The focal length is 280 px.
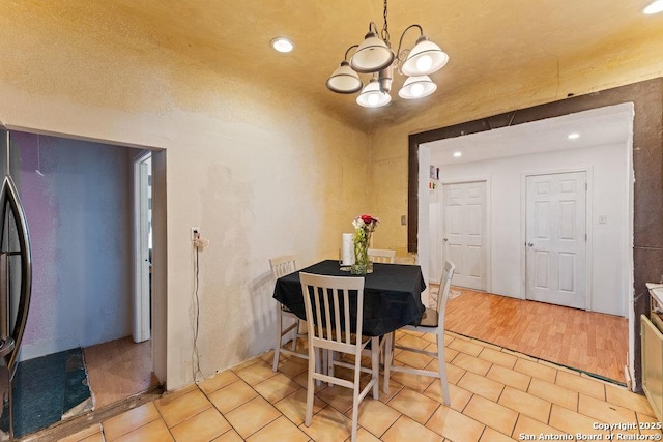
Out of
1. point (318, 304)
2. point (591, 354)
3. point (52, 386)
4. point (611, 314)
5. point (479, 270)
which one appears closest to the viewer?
point (318, 304)

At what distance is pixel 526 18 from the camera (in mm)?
1824

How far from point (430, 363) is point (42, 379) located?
10.4 feet

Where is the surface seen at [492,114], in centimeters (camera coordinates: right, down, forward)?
(154, -102, 270)

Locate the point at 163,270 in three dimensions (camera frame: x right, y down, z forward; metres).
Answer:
(-1.26, 0.37, 2.12)

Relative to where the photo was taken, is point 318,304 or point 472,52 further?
point 472,52

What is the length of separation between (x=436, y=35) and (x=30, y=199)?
3.63 metres

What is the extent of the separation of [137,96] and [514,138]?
3.88m

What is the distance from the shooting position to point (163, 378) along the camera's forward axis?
7.04 ft

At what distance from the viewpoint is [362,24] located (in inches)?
74.1

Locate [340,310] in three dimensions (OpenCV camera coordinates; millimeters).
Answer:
(57, 575, 1825)

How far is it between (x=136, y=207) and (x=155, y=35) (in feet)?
5.47

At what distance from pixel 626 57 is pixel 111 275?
4.90m

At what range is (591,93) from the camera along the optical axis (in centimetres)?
221

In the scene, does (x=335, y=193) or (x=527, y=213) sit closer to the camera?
(x=335, y=193)

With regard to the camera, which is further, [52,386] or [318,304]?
[52,386]

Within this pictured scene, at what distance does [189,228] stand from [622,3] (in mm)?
3173

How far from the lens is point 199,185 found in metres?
2.22

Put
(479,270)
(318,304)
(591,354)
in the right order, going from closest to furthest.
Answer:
(318,304) < (591,354) < (479,270)

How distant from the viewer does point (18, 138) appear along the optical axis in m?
2.43

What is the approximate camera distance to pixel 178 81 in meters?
2.10

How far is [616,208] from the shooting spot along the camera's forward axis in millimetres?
3699

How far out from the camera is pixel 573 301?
13.1 ft
